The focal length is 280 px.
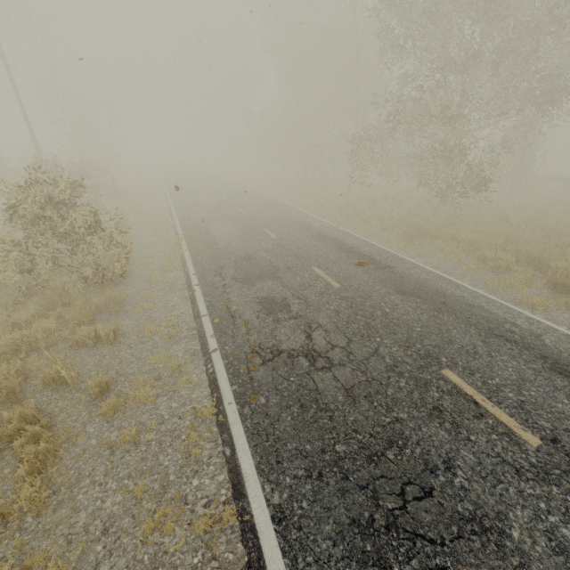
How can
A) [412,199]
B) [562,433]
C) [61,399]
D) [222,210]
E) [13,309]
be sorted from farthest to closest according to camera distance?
1. [412,199]
2. [222,210]
3. [13,309]
4. [61,399]
5. [562,433]

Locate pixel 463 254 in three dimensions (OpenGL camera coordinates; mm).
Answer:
(6740, 1160, -10758)

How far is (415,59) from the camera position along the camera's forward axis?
47.1 ft

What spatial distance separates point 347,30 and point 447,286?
27.6m

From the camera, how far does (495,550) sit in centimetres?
282

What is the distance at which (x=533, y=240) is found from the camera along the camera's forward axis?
11.3 meters

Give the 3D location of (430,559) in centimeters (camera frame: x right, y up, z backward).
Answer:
(142, -269, -279)

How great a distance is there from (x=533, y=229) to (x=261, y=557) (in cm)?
1584

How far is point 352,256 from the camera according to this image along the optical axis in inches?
399

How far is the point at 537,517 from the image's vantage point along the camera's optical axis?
121 inches

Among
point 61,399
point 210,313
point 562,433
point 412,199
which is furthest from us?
point 412,199

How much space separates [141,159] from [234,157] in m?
32.3

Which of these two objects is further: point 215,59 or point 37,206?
point 215,59

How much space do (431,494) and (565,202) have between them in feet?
78.1

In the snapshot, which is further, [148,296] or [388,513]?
[148,296]

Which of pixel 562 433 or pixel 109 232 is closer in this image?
pixel 562 433

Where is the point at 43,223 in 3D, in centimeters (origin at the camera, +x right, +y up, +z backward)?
(-634, 160, -748)

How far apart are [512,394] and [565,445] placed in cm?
87

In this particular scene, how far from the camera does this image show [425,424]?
13.4ft

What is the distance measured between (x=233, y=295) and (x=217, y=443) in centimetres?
412

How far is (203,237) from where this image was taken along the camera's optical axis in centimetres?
1233
